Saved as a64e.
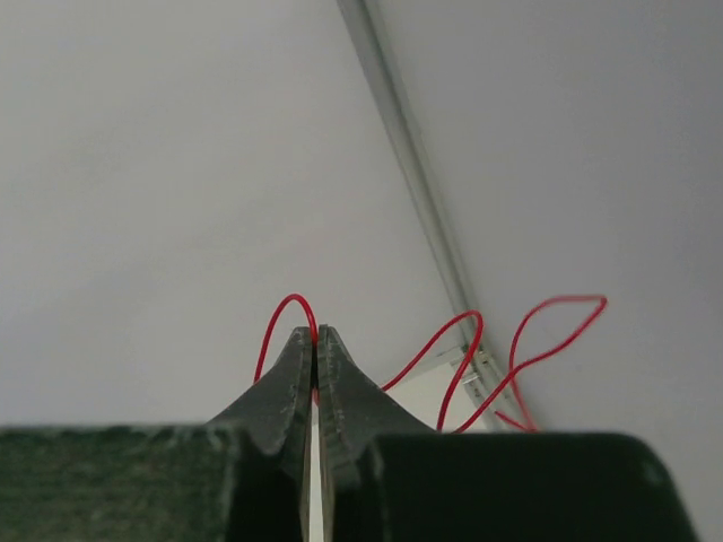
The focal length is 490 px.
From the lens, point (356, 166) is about 0.626 m away.
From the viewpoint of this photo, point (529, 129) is 0.402 m away.
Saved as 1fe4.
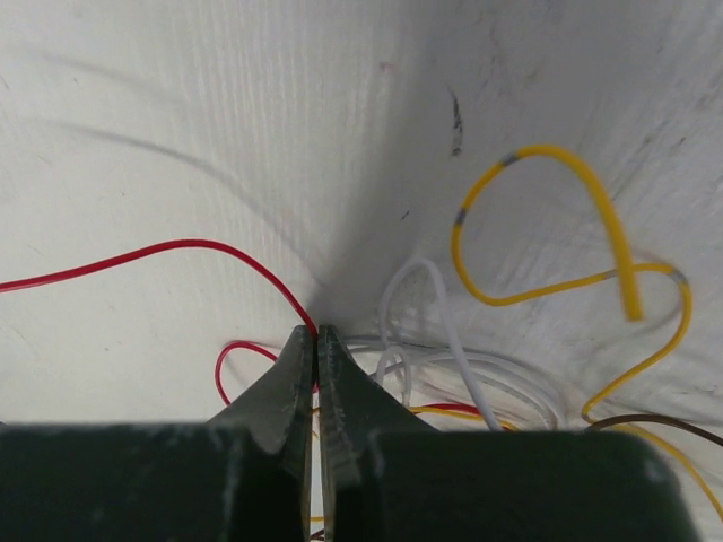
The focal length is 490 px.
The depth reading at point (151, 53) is 0.099 m.
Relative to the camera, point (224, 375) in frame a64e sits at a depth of 0.738 m.
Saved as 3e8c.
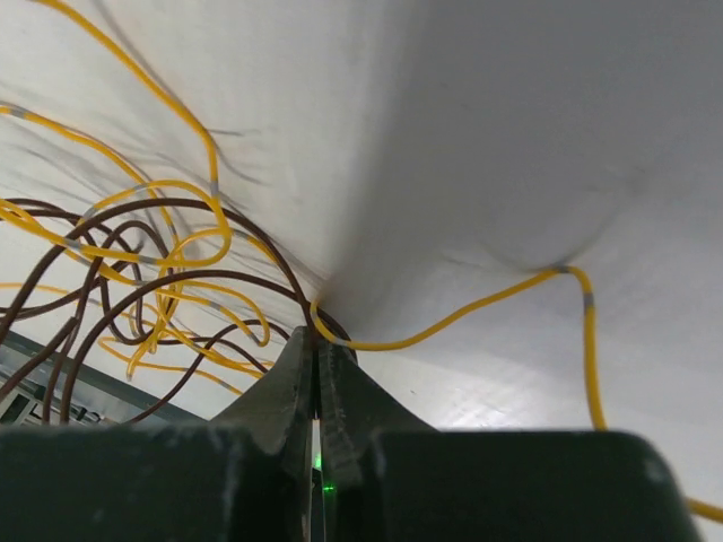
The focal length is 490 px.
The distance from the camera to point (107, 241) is 0.140 m.
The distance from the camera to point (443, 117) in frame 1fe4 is 0.091 m.
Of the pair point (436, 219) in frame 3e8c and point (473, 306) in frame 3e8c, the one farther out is point (473, 306) in frame 3e8c.
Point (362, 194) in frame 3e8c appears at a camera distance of 0.092 m.
